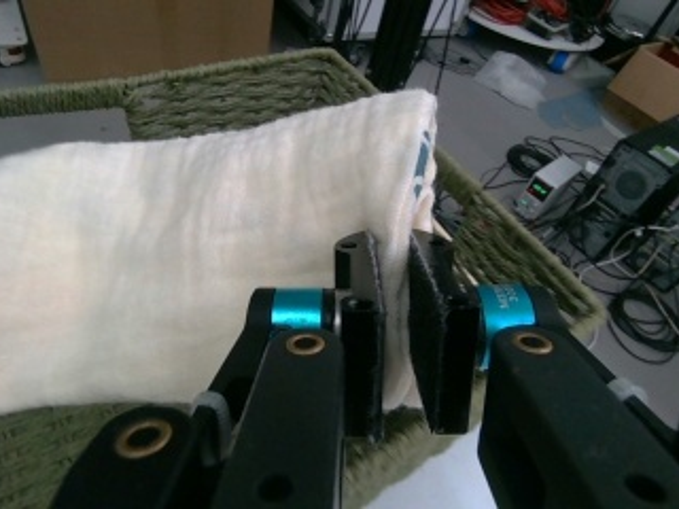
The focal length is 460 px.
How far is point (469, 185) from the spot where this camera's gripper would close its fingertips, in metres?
0.170

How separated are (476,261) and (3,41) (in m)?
1.724

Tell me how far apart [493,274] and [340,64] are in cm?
18.1

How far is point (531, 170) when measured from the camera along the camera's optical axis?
170.5cm

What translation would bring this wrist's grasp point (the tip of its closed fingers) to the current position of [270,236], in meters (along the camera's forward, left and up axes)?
(0.000, 0.026, 0.011)

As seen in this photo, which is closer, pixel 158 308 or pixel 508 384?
pixel 508 384

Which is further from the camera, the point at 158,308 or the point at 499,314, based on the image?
the point at 158,308

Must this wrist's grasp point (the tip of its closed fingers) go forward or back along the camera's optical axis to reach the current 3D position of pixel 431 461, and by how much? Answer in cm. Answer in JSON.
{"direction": "forward", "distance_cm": 16.4}

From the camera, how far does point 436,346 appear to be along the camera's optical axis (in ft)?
0.258

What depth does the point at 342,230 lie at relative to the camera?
11.0 cm

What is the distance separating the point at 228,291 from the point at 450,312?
58mm

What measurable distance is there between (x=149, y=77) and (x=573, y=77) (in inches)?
102.57

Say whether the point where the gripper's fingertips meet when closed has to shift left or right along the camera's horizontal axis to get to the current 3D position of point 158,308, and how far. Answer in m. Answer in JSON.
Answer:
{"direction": "left", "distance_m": 0.052}

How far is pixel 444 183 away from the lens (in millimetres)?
276

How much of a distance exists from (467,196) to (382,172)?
17.1 centimetres

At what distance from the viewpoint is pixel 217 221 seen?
11.3 cm

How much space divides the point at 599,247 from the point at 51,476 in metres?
1.501

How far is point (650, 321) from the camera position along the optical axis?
1.312 metres

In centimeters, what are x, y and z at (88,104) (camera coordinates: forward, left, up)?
(26.3, 14.4, 8.6)

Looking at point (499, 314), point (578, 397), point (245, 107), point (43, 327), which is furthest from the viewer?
point (245, 107)

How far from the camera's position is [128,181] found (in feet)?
0.403

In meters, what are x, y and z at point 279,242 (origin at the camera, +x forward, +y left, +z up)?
(0.113, 0.015, 0.003)

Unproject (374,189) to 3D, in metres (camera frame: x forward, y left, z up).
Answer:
(0.107, -0.008, 0.015)

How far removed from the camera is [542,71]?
7.651 ft

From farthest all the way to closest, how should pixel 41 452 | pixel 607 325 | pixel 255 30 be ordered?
pixel 255 30
pixel 607 325
pixel 41 452

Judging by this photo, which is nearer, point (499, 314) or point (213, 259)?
point (499, 314)

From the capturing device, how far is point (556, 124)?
2.020 metres
